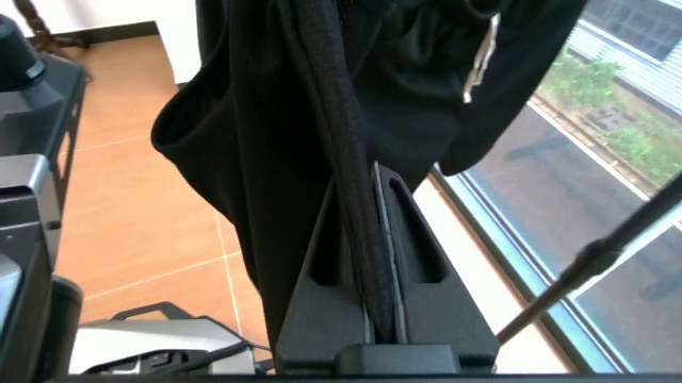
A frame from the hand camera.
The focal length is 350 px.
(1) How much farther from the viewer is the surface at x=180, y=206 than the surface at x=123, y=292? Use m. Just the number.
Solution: 0.24
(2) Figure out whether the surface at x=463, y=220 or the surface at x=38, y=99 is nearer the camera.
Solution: surface at x=38, y=99
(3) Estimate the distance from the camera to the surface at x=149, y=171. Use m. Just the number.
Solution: 1.51
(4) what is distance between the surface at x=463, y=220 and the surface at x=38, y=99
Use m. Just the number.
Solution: 1.32
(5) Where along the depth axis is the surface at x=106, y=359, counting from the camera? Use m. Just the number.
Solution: 0.81
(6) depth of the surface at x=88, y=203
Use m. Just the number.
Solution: 1.38
